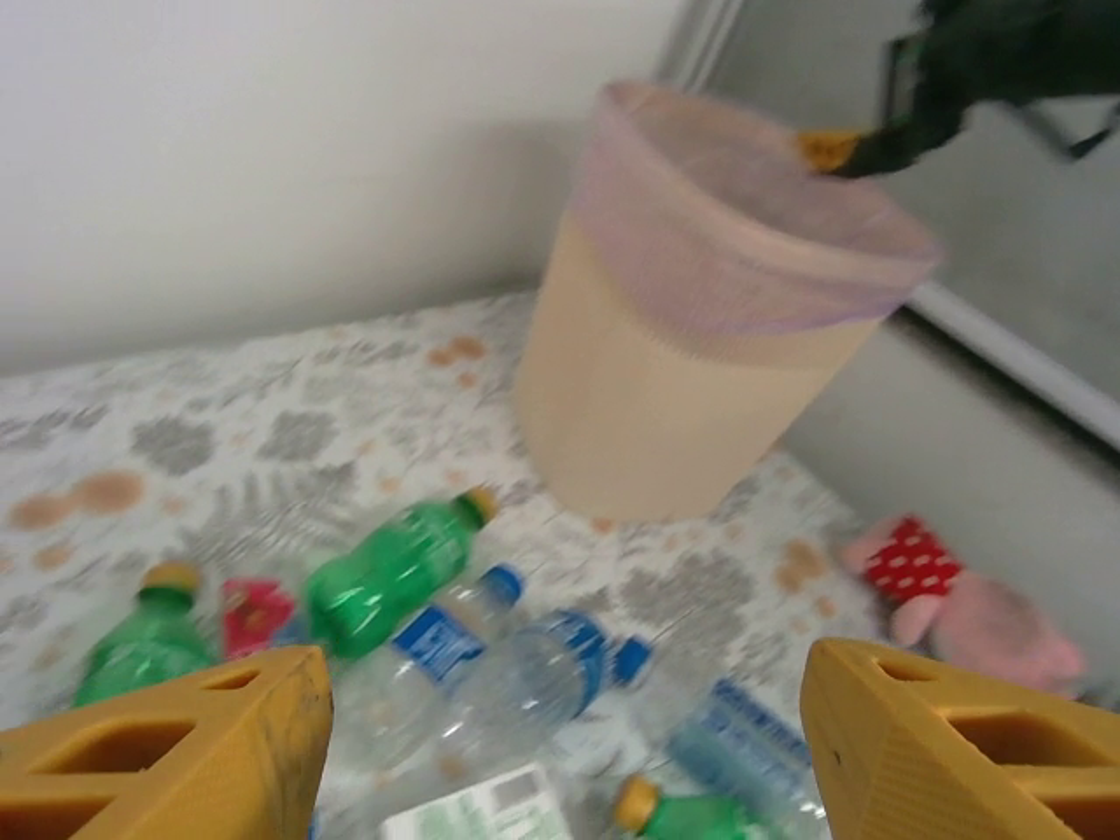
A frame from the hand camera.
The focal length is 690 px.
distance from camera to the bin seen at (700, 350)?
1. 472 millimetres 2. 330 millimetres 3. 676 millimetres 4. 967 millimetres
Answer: 1. 472 millimetres
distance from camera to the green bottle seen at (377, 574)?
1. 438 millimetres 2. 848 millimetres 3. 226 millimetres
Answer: 1. 438 millimetres
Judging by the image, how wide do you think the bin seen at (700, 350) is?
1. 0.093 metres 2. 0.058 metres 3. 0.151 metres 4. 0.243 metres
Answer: 4. 0.243 metres
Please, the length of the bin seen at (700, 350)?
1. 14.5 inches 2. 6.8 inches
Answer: 1. 14.5 inches
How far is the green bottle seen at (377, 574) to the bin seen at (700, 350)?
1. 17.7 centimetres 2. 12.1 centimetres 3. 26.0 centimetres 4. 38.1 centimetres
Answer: 3. 26.0 centimetres
